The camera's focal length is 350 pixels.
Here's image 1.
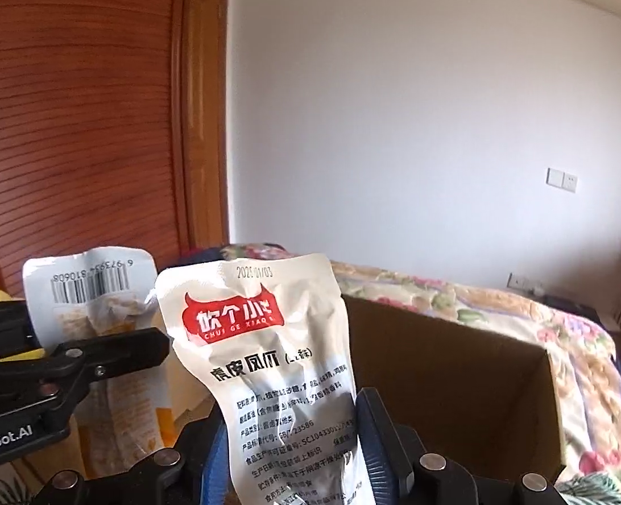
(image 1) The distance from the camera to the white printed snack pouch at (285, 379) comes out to 10 cm.
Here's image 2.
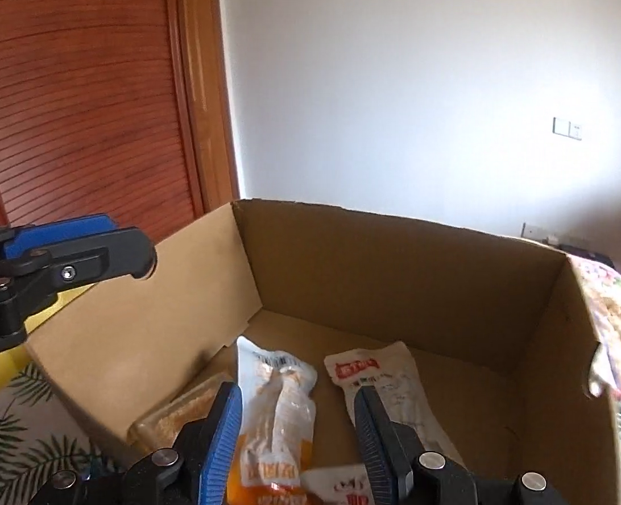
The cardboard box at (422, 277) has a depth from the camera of 27 cm.
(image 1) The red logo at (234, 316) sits 11 cm from the camera.
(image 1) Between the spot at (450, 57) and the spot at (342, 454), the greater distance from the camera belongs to the spot at (450, 57).
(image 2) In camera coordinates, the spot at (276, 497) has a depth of 17 cm.
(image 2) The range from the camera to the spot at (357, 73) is 169 cm.
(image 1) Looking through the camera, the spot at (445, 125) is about 159 cm away.
